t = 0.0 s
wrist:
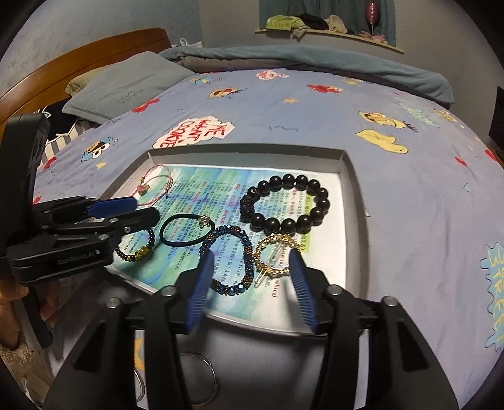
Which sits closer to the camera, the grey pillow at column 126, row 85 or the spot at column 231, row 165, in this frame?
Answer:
The spot at column 231, row 165.
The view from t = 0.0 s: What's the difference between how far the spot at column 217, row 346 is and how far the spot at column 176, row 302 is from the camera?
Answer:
Around 1.5 in.
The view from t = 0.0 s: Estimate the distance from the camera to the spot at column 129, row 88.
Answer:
Around 24.6 in.
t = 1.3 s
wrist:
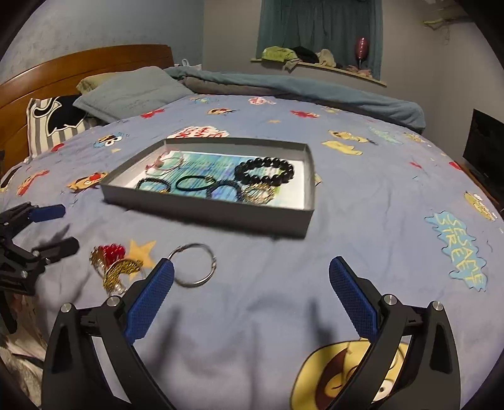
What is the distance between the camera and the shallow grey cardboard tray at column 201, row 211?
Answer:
Around 7.8 in.
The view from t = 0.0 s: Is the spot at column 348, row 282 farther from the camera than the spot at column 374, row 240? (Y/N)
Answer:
N.
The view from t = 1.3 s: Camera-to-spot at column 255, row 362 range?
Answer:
Around 4.0 in.
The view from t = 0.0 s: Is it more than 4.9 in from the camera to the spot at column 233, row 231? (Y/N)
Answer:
Y.
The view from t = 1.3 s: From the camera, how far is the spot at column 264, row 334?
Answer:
Around 4.5 in.
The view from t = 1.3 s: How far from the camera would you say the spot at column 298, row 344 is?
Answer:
Around 4.2 in.
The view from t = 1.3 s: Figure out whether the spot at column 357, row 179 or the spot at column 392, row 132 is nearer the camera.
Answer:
The spot at column 357, row 179.
